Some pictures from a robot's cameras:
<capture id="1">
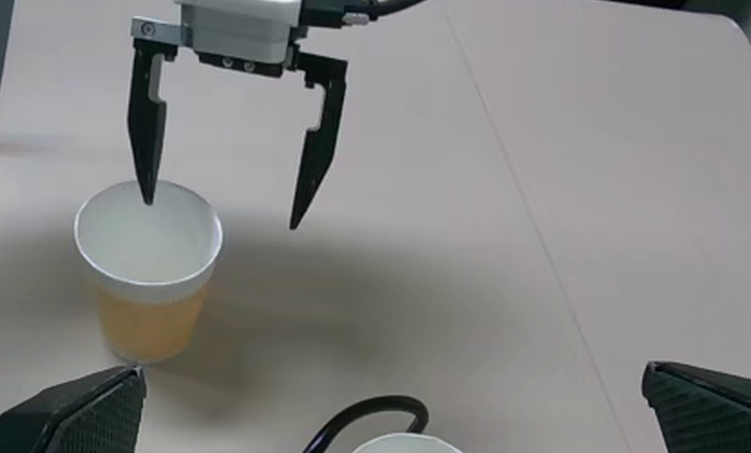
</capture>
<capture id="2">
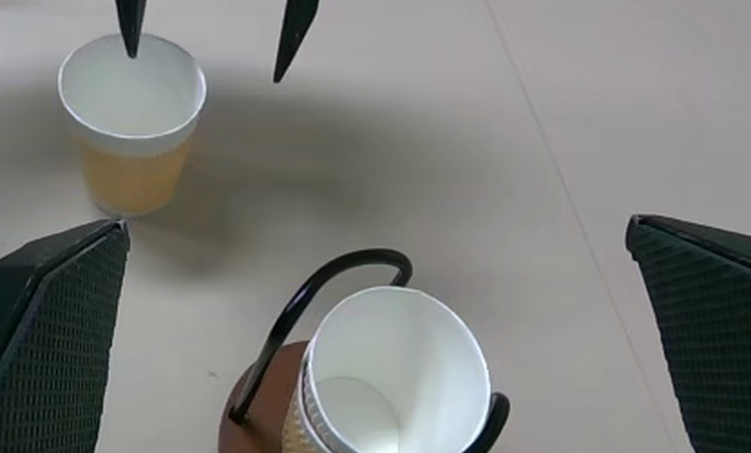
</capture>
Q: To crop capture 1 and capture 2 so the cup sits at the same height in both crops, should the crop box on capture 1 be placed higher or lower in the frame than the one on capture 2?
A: Lower
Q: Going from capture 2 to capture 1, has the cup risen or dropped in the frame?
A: Dropped
